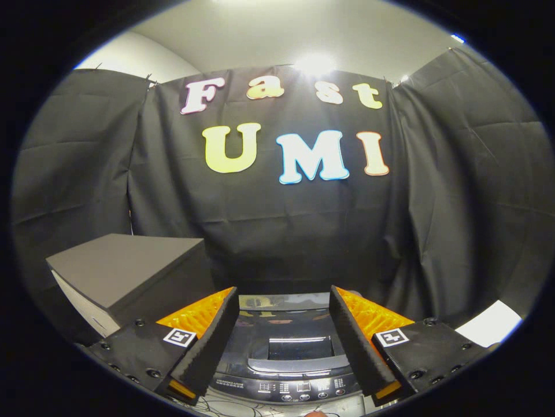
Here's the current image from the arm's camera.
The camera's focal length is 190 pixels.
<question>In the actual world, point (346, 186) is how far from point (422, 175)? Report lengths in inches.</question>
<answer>17.5 in</answer>
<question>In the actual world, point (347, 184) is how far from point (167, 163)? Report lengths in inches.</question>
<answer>39.2 in</answer>
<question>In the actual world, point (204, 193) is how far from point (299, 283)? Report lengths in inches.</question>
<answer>29.4 in</answer>
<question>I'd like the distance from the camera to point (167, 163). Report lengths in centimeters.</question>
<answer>92.9 cm</answer>
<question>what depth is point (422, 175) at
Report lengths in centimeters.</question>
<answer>77.9 cm</answer>
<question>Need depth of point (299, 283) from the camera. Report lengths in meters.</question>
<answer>0.949 m</answer>
